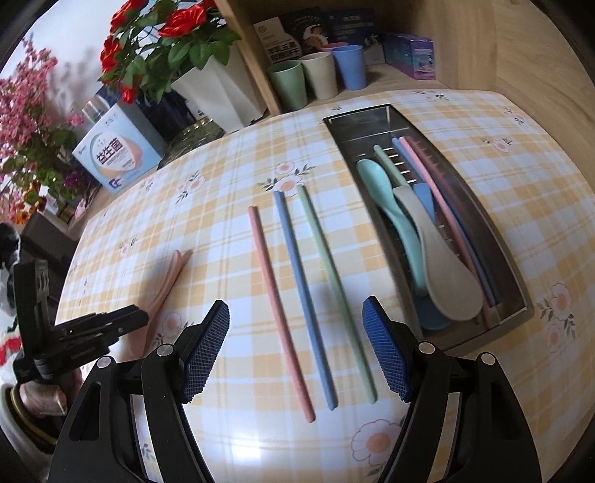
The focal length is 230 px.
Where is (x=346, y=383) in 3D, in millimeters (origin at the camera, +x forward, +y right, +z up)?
(142, 38, -99)

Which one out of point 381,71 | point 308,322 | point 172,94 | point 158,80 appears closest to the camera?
point 308,322

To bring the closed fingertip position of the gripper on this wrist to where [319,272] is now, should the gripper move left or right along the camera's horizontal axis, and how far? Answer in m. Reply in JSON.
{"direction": "right", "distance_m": 0.021}

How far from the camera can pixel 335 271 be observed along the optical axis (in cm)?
19.2

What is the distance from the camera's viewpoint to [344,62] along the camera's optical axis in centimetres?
35.7

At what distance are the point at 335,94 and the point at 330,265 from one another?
42.1 cm

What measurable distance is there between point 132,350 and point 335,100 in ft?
1.839

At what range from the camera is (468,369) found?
6.0 centimetres

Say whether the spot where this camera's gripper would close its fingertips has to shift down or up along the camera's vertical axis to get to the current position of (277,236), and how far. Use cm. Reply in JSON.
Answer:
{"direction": "up", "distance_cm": 4.8}

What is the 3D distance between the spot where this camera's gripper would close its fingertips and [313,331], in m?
0.053

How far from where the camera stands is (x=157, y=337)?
0.212 m

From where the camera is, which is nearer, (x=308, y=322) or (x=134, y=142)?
(x=308, y=322)

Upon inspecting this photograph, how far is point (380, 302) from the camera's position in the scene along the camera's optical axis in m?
0.166

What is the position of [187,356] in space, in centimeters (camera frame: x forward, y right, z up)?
(7.2, -4.0, -4.1)

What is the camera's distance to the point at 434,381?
5.4 centimetres

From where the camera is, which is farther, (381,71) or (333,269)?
(381,71)

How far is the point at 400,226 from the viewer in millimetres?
168

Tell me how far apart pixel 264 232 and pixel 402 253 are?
0.140 metres

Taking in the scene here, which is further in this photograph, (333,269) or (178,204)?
(178,204)

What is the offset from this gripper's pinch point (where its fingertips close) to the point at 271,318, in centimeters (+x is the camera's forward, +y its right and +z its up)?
(5.8, -2.0, -2.4)

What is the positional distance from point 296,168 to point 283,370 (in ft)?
0.755

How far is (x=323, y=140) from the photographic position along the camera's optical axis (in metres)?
0.296

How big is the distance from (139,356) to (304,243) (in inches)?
9.32

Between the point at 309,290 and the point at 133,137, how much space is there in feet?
2.021

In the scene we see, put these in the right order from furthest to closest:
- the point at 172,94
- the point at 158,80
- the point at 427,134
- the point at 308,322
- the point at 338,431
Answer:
the point at 172,94 → the point at 158,80 → the point at 427,134 → the point at 308,322 → the point at 338,431

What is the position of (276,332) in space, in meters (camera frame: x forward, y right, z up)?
(0.179, -0.014, -0.070)

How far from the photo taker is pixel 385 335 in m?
0.084
